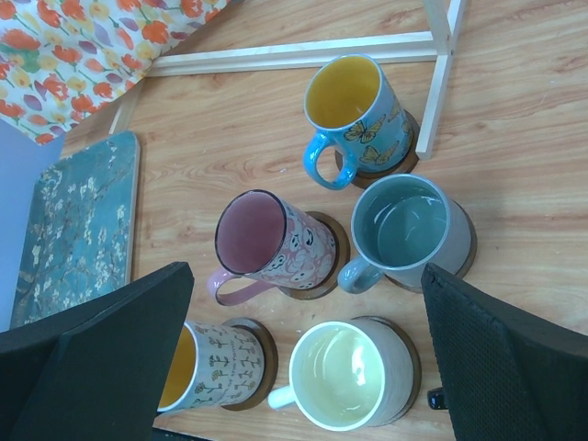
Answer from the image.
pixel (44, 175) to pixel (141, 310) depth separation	30.0 inches
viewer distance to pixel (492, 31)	17.8 inches
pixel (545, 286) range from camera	14.0 inches
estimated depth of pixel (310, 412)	13.5 inches
